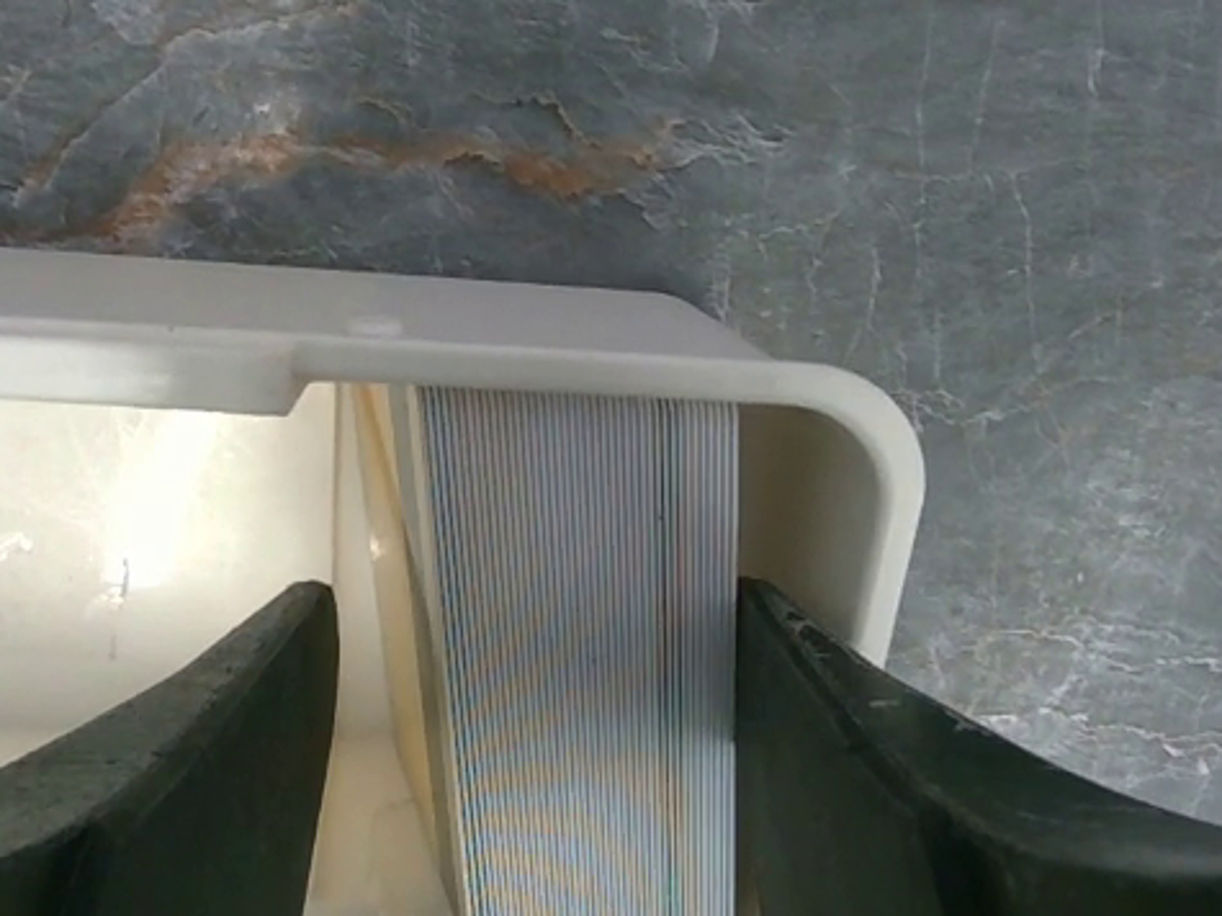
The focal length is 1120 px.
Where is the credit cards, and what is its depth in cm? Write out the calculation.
Location: (582, 696)
Opposite edges: (443, 674), (731, 674)
Size in the image = 731 - 443 = 288 px
Actual size ~ 3.5 cm
Distance = focal length * actual size / size in the image = 1120 * 3.5 / 288 = 13.6 cm
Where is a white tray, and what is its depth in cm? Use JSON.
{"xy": [824, 425], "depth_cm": 12.4}
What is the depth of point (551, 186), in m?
0.168
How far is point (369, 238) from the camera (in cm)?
17.0
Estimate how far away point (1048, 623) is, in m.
0.203
